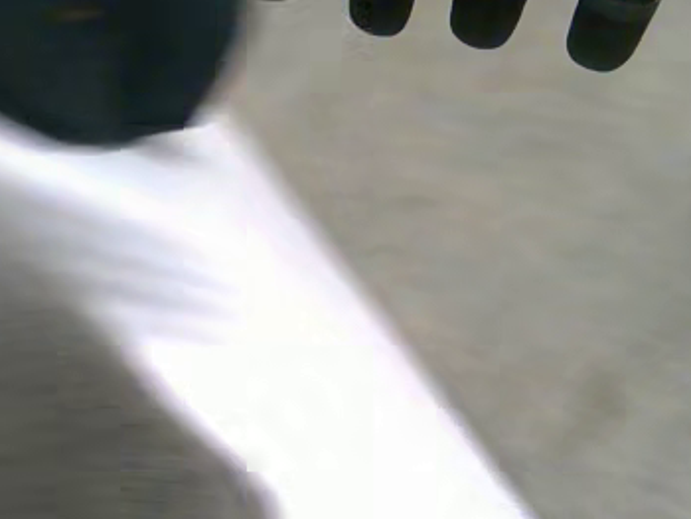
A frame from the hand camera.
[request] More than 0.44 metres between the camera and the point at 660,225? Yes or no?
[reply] yes
